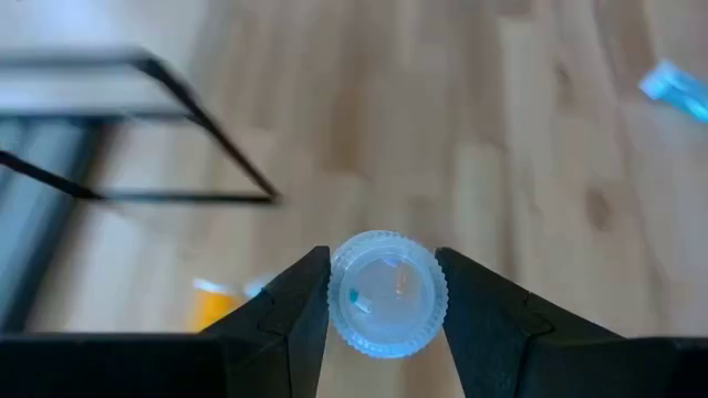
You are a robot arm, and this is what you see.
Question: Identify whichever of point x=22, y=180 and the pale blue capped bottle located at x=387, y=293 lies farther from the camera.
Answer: point x=22, y=180

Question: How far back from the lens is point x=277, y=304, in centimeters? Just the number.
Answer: 6.8

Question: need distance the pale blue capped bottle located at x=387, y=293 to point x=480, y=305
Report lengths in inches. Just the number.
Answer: 1.0

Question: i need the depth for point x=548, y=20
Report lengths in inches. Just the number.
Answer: 13.7

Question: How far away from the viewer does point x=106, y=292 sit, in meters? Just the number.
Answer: 0.309

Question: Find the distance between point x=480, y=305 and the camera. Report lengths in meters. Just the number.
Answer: 0.076

